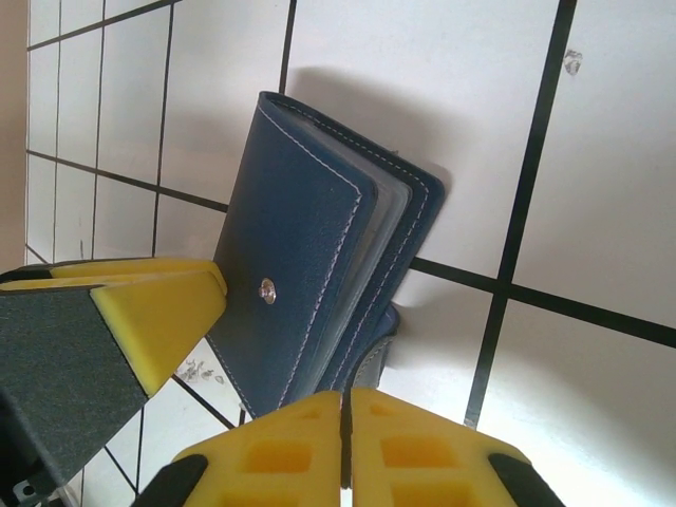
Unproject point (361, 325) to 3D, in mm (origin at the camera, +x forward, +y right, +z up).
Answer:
(128, 7, -21)

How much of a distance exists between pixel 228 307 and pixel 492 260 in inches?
3.78

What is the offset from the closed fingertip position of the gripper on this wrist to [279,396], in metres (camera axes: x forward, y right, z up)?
(0.042, -0.021, -0.011)

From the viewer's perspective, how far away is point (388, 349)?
13.2 cm

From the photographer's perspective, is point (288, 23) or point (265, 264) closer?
point (265, 264)

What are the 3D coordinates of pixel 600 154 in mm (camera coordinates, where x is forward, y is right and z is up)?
(93, 59, 23)

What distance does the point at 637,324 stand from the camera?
0.293ft

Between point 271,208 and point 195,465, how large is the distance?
8.4 centimetres

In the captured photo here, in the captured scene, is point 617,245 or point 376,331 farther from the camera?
point 376,331

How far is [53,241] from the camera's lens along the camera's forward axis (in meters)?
0.38

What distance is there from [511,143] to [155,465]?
0.27m

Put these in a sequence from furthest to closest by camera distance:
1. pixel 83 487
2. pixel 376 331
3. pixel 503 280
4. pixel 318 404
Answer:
pixel 83 487
pixel 376 331
pixel 503 280
pixel 318 404

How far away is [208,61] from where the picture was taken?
19.7cm

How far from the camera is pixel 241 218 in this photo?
0.15m

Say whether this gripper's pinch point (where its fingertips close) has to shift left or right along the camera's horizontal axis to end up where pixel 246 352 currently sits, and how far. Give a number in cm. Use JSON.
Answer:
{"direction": "left", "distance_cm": 3.4}

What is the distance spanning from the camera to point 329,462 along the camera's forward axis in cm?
6.1

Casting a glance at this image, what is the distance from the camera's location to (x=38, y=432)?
0.364 feet

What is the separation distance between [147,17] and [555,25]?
0.753 feet

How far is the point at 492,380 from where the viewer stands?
0.11 metres

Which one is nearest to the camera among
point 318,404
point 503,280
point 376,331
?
point 318,404

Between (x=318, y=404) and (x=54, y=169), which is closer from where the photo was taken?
(x=318, y=404)

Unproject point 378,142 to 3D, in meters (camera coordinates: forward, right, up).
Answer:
(0.133, 0.013, 0.037)

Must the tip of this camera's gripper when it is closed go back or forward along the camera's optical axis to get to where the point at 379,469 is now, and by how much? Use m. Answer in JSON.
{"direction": "back", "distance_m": 0.034}

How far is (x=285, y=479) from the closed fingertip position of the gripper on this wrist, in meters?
0.04

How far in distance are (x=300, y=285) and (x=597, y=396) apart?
7.9 cm

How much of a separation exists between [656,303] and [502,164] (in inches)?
1.83

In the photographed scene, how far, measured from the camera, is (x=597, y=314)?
94 millimetres
